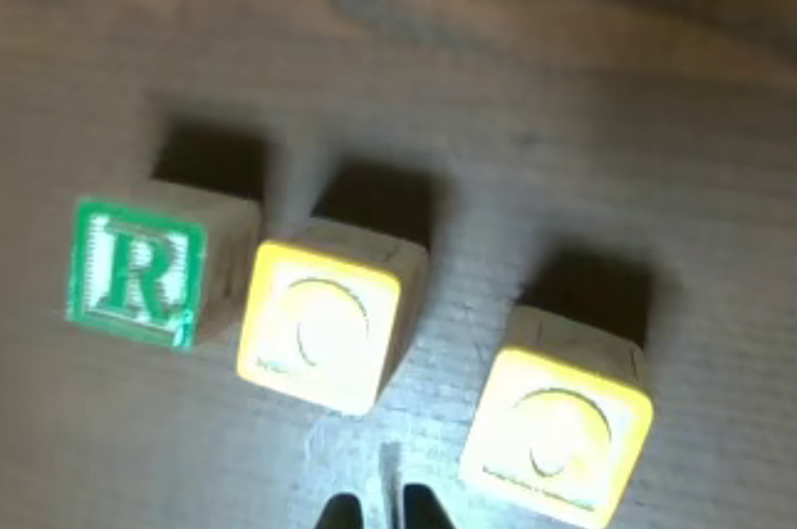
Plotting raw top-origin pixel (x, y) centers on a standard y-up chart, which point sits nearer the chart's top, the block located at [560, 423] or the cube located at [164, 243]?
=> the block
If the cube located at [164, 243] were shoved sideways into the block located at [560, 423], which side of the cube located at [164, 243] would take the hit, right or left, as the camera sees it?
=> right
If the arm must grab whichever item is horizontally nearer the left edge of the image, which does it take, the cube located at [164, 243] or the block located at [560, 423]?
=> the cube
